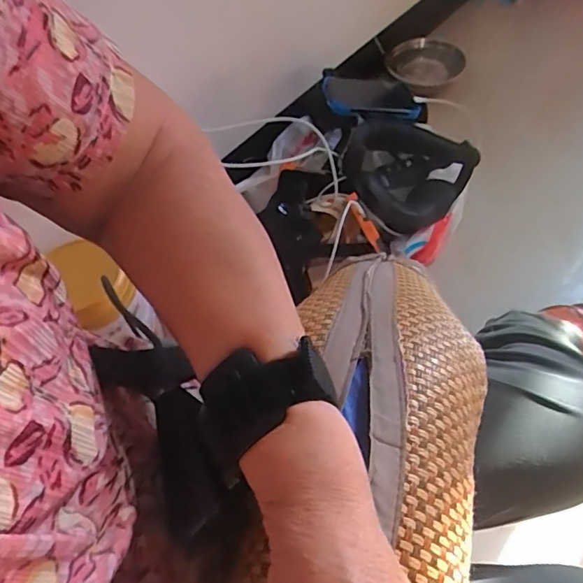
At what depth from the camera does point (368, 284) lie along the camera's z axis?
0.335 m

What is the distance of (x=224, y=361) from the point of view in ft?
0.695

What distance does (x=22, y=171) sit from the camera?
206 mm

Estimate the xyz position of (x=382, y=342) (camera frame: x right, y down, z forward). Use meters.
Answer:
(0.049, 0.027, 0.278)

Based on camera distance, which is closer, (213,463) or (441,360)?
(213,463)

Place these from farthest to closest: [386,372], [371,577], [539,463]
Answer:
[539,463], [386,372], [371,577]

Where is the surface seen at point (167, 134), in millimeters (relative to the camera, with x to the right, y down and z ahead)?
(-57, -72, 239)

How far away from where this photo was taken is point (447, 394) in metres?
0.266

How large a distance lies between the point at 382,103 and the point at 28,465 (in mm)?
818

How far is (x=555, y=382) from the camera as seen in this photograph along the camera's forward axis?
0.320 meters

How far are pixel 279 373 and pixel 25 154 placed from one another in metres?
0.129

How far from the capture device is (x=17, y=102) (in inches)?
7.21

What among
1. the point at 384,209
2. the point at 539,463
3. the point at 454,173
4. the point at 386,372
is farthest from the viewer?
the point at 454,173

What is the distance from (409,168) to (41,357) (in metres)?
0.744

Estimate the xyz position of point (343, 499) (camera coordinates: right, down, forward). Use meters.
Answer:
(0.018, 0.071, 0.178)

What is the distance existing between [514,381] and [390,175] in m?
0.585

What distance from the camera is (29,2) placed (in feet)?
0.606

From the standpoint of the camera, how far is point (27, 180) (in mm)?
211

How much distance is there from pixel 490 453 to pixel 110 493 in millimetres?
209

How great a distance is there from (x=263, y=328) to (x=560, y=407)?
0.197 meters

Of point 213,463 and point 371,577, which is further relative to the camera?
point 213,463

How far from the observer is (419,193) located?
790mm

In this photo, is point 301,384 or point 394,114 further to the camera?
point 394,114
